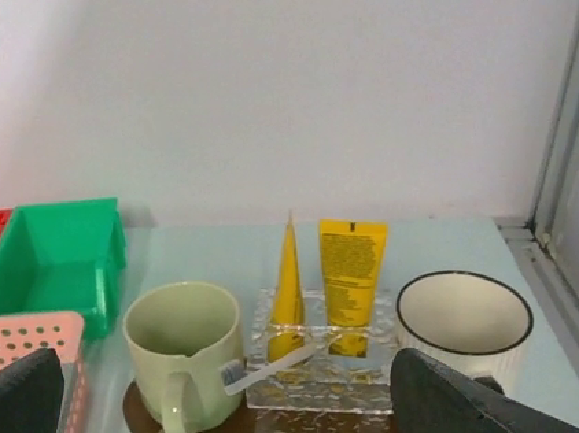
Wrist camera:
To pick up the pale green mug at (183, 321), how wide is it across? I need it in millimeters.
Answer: ~77 millimeters.
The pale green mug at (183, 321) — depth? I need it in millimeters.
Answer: ~477 millimeters.
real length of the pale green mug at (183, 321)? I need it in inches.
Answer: ~4.6 inches.
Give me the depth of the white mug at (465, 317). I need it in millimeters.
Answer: ~437 millimeters.
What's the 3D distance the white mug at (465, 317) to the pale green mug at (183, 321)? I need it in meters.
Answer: ~0.216 meters.
